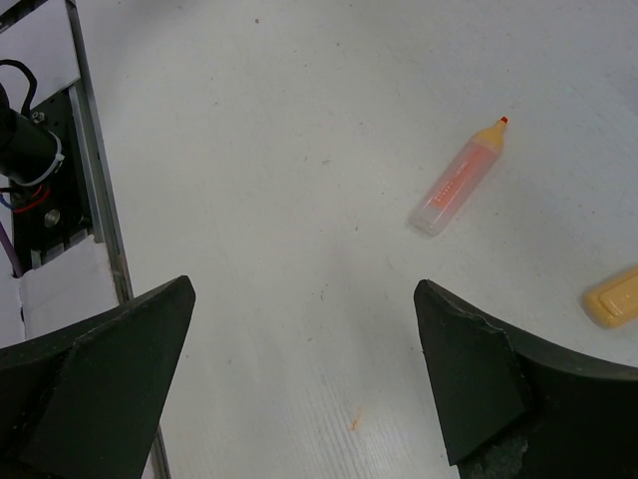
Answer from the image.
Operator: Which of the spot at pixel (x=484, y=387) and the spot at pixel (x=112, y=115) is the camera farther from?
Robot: the spot at pixel (x=112, y=115)
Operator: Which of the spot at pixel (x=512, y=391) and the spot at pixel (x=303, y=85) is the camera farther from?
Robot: the spot at pixel (x=303, y=85)
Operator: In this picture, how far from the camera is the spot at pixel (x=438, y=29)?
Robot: 338 mm
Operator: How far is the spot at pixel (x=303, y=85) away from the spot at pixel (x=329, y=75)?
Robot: 26 mm
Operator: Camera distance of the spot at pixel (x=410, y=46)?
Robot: 340 mm
